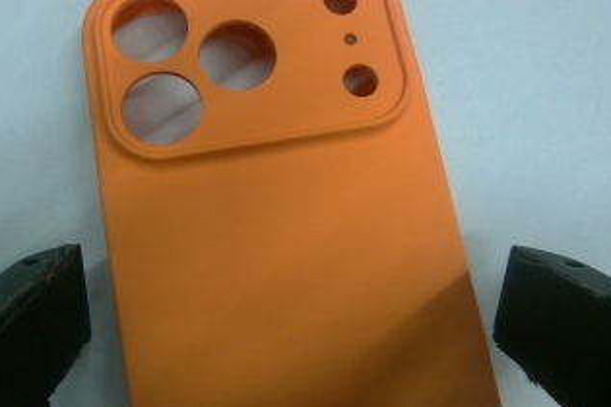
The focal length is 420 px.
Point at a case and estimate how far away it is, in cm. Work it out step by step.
Position in the image: (289, 272)
Opposite edges: (109, 258), (453, 212)
Span in the image = sqrt((453 - 109)^2 + (258 - 212)^2) = 347 px
Physical span ≈ 7.3 cm
Distance from the camera = focal length * physical span / span in the image = 420 * 7.3 / 347 = 8.8 cm
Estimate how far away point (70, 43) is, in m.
0.11
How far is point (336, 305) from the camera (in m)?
0.09
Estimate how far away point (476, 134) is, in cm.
10.7
